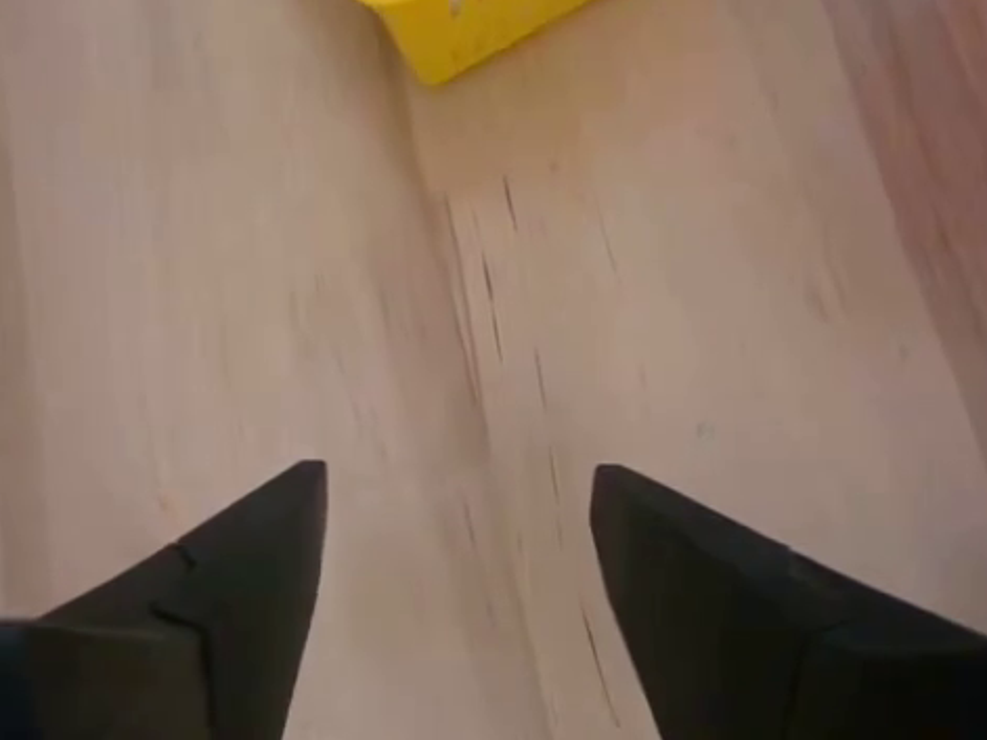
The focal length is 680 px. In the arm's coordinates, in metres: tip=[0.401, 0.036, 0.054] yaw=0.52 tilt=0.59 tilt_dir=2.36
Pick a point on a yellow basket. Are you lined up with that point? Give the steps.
Yellow basket: pixel (449, 24)
Where the gripper would land: (497, 495)
Gap right in the image ≈ -0.007 m
Gap up in the image ≈ 0.115 m
Image right, in the arm's axes = (cos(yaw), sin(yaw)) = (cos(0.52), sin(0.52)) = (0.868, 0.497)
Image up, in the arm's axes = (-sin(yaw), cos(yaw)) = (-0.497, 0.868)
Move = gap right * image right + gap up * image up = -0.007 * (0.868, 0.497) + 0.115 * (-0.497, 0.868) = (-0.063, 0.096) m
Goal = tip + move = (0.401, 0.036) + (-0.063, 0.096) = (0.338, 0.132) m
Length of the move = sqrt((-0.063)^2 + 0.096^2) = 0.115 m
Lined up (within 0.02 m)? 0.115 >= 0.02, so no
